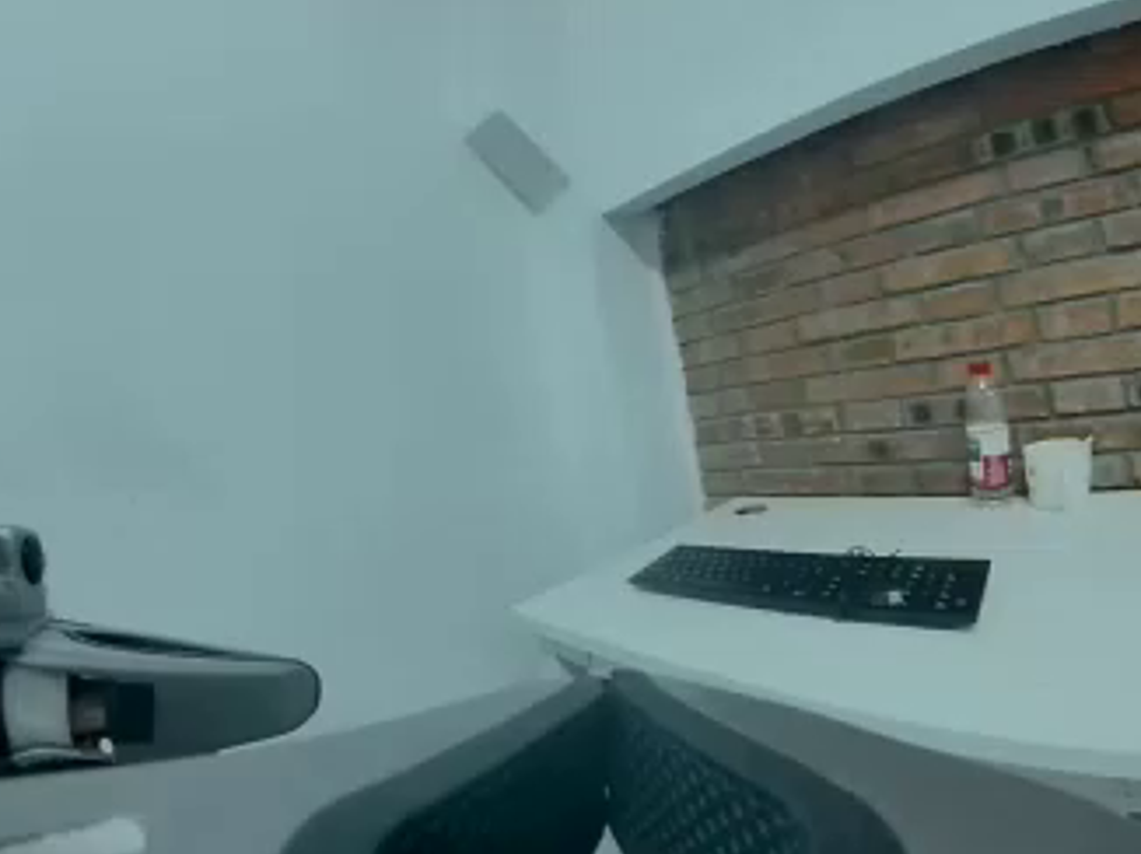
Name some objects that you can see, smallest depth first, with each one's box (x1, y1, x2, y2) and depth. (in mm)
- black keyboard: [630, 546, 990, 630]; 543 mm
- white cup: [1022, 438, 1092, 511]; 625 mm
- plastic bottle: [966, 364, 1018, 504]; 697 mm

